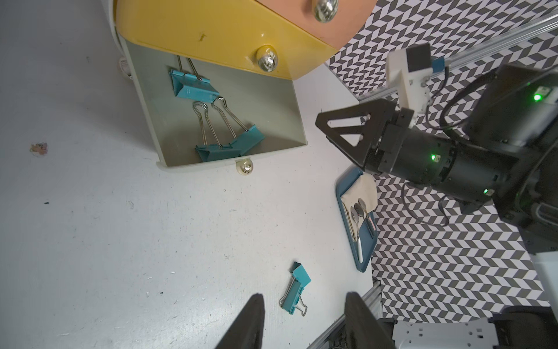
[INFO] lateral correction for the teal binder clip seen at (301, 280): Right
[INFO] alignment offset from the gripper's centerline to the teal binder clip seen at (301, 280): 1.2 cm right and 25.7 cm down
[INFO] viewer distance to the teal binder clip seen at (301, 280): 40.7 cm
